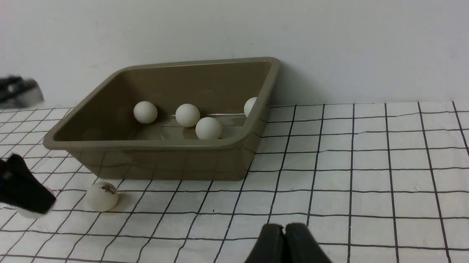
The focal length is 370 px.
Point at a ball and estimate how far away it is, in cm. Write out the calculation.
Location: (145, 110)
Opposite edges: (137, 104), (153, 120)
Size in pixels = √((153 - 137)² + (120 - 104)²) = 23 px
Actual size ≈ 3.9 cm
Depth = focal length × actual size / size in pixels = 370 × 3.9 / 23 = 62.7 cm
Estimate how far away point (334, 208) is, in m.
0.444
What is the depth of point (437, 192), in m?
0.436
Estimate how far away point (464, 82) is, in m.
0.547
